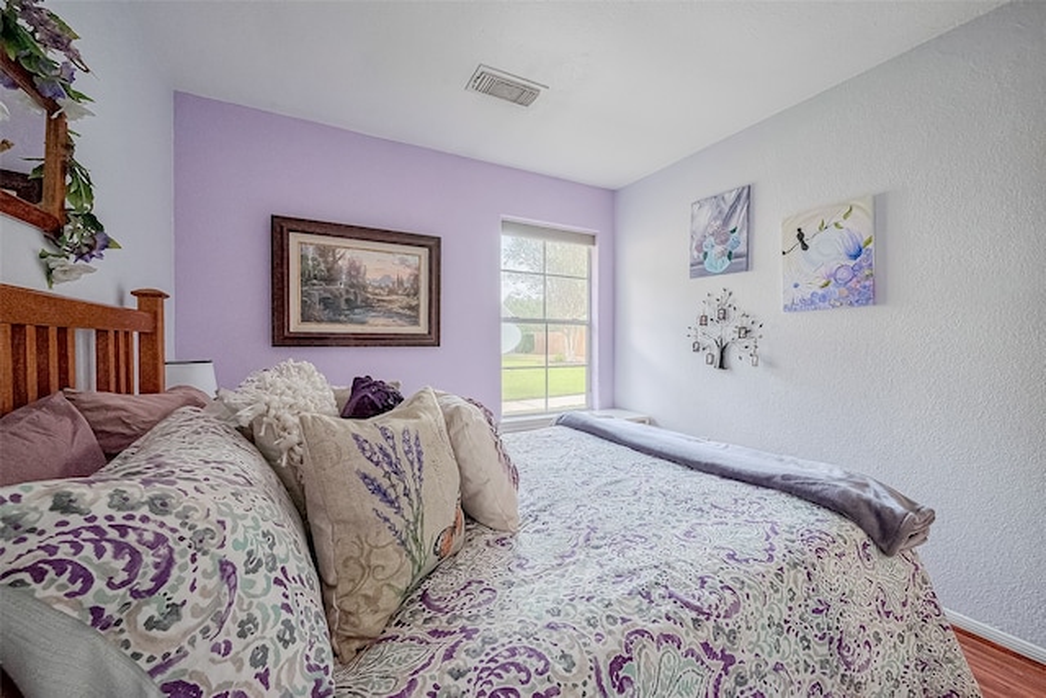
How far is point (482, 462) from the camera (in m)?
1.132
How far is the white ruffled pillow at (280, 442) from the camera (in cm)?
88.1
